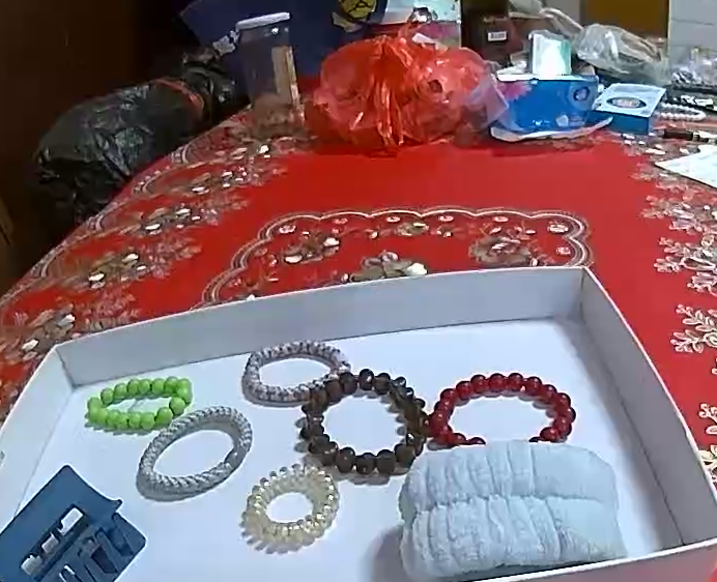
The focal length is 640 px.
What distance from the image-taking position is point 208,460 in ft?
1.008

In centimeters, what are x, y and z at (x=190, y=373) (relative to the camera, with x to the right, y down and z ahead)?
(-10.3, 4.6, 38.1)

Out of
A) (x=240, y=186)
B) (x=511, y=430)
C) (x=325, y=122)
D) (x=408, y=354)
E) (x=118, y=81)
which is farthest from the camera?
(x=118, y=81)

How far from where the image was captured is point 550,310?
1.217 feet

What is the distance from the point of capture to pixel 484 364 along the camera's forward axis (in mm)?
340

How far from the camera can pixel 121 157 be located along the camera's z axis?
0.949 metres

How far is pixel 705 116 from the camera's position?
2.696 feet

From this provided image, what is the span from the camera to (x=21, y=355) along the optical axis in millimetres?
467

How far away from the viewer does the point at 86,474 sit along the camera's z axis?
1.037 ft

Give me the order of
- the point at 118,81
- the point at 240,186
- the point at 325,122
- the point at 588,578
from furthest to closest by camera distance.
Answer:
the point at 118,81 > the point at 325,122 > the point at 240,186 > the point at 588,578

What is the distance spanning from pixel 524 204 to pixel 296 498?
36.5cm

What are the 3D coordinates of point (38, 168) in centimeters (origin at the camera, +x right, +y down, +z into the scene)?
(-49.6, -22.7, 91.2)

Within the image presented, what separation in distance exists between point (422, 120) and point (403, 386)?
495mm

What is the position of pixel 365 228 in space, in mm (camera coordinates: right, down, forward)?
(5, -53, 538)

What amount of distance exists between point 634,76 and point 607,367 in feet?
2.544

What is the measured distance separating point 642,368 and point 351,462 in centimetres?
14.3

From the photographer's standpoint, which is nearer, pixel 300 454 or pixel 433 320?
pixel 300 454

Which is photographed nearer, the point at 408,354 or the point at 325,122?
the point at 408,354

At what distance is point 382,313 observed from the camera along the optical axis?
377 millimetres

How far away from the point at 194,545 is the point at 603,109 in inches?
27.66

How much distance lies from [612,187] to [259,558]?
18.78 inches

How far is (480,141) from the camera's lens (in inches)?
28.78

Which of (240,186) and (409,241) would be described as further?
(240,186)
